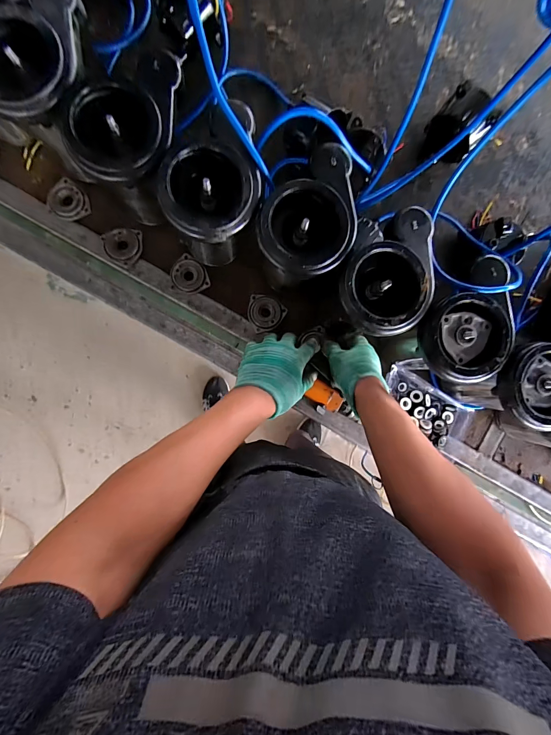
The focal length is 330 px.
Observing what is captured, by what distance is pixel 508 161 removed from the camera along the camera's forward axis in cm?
61.9

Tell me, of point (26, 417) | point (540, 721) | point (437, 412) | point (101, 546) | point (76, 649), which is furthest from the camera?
point (26, 417)

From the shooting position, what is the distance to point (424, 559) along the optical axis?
25.9 centimetres

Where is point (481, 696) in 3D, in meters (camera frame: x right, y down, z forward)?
(0.103, 0.165, 0.165)

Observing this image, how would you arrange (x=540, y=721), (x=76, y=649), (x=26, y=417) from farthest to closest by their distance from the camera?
1. (x=26, y=417)
2. (x=76, y=649)
3. (x=540, y=721)

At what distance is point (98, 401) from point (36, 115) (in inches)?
43.36

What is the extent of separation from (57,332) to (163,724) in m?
1.44

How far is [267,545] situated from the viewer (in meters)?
0.25

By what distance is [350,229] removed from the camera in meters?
0.41

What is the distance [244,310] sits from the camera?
1.894 ft

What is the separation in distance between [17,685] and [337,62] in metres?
0.87

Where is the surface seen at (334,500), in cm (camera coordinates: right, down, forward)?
(5.6, 12.6, 31.1)

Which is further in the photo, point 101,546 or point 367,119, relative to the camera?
point 367,119

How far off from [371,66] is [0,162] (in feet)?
2.18

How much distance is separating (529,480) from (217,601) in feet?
2.20

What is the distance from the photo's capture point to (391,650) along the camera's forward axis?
181 millimetres

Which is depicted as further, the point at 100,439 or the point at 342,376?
the point at 100,439

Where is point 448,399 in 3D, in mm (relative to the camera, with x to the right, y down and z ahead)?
(308, 57, 586)

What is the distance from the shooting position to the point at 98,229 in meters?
0.55

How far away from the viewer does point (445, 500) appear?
33.1 centimetres

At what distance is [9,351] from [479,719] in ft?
5.23

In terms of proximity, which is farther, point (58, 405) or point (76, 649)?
point (58, 405)

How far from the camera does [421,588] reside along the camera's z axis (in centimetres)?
22.1
